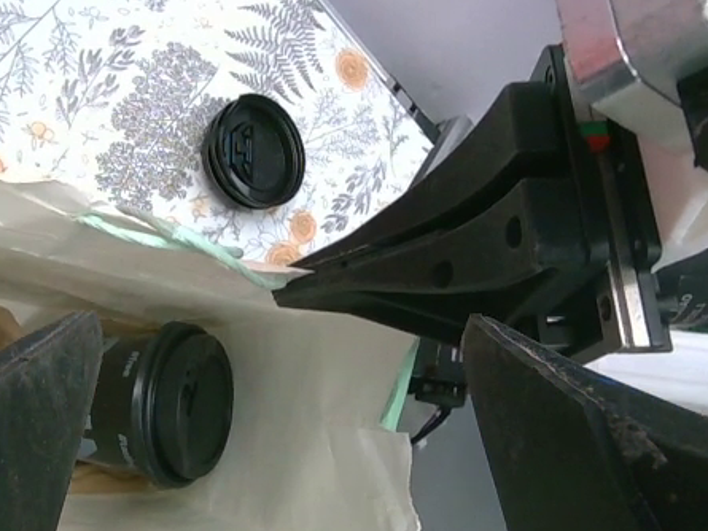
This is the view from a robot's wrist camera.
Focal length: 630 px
Depth reading at the surface at <129, 155> in centimetres?
I'd say 45.5 cm.
Depth reading at the surface at <376, 40> in centimetres?
I'd say 65.7 cm.
Depth reading at the surface at <659, 496> in centimetres?
I'd say 7.7 cm.
Depth reading at the surface at <562, 194> in centimetres?
I'd say 15.3 cm.
Depth reading at the surface at <384, 102> in centimetres?
I'd say 63.5 cm.
Depth reading at the surface at <587, 177> in centimetres?
I'd say 15.3 cm.
Need depth of the surface at <328, 422> from the camera. In centimetres, please.
It's roughly 28.0 cm from the lens.
